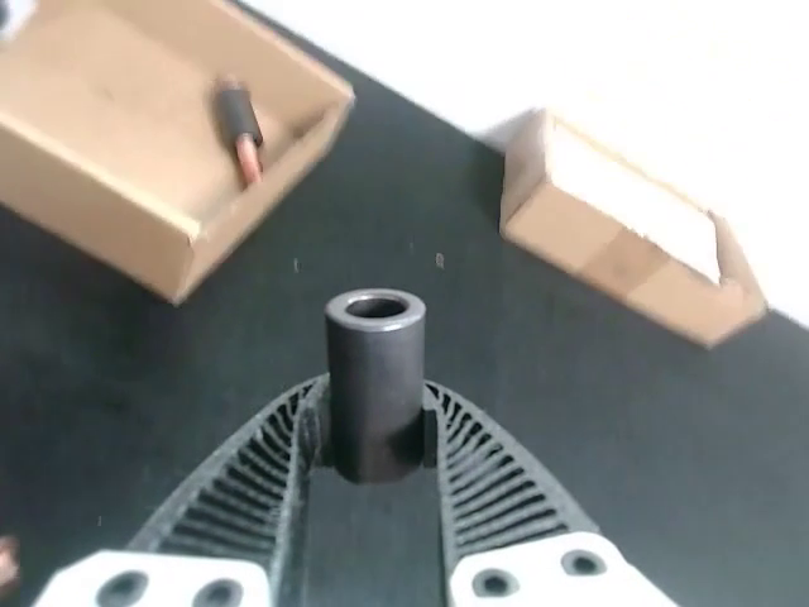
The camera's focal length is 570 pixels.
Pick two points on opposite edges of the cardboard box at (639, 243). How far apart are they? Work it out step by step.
Physical size ≈ 20.4 cm
Edges: (506, 161), (759, 318)
Apparent size = √((759 − 506)² + (318 − 161)²) = 298 px
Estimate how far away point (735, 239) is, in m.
0.440
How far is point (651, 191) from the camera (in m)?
0.442
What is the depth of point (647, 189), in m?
0.442
